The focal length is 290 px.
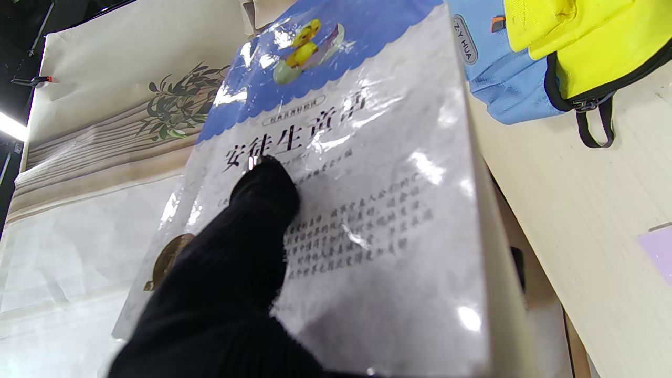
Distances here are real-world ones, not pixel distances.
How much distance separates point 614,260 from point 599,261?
0.024m

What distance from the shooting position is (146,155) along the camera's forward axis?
0.752m

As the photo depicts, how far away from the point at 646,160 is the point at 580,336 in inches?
11.78

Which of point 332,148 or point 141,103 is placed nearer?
point 332,148

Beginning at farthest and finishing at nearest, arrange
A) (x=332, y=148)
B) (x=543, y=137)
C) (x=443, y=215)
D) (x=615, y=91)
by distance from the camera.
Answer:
(x=543, y=137) > (x=615, y=91) > (x=332, y=148) > (x=443, y=215)

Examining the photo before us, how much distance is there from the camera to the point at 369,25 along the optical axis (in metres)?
0.148

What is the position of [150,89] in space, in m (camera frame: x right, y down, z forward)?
(-0.517, -0.316, 0.856)

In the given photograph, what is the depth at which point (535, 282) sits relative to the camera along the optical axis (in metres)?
0.465

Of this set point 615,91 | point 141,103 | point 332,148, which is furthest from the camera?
point 141,103

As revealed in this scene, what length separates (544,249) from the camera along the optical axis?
430mm

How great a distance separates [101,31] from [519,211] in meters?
1.382

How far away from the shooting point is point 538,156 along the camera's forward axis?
0.380 metres

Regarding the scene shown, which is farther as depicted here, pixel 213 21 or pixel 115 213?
pixel 213 21

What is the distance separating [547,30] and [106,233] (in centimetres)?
86.1

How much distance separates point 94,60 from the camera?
96.2 cm

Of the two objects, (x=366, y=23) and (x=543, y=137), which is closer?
(x=366, y=23)

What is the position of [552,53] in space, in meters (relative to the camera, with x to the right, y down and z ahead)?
(0.211, -0.130, 0.259)

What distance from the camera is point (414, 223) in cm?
8.1

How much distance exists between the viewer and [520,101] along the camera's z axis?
32.1 centimetres

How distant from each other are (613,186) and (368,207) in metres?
0.331

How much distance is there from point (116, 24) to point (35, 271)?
855mm

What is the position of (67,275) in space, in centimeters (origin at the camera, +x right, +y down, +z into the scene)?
(-59.4, 18.7, 65.9)

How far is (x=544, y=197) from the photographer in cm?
39.4
